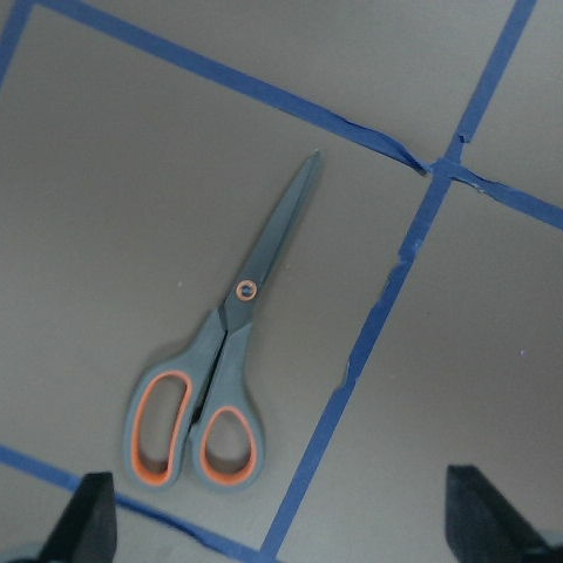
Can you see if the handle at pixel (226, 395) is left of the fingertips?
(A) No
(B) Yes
(B)
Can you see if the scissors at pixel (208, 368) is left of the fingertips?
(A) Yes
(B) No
(A)
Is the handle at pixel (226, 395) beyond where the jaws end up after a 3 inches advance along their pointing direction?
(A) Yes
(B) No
(A)
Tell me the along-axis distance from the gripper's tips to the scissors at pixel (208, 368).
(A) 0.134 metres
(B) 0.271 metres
(A)
